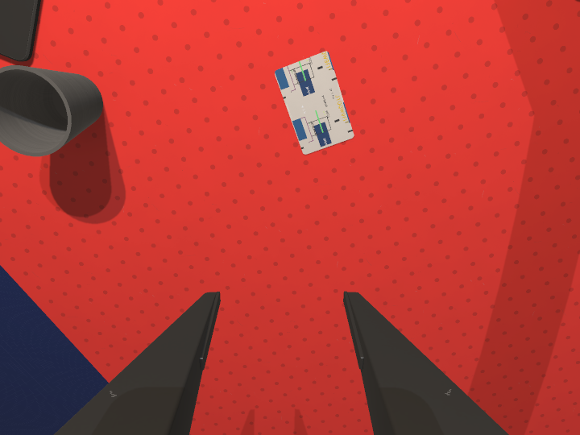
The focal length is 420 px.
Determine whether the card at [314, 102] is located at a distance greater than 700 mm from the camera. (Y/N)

N.

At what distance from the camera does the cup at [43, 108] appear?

About 396 mm.

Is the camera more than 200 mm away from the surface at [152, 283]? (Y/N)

Y.

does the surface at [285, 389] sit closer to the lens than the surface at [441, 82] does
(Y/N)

N.

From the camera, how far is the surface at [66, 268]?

About 482 mm.

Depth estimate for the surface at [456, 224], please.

About 455 mm.

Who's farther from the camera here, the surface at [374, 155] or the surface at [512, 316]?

The surface at [512, 316].

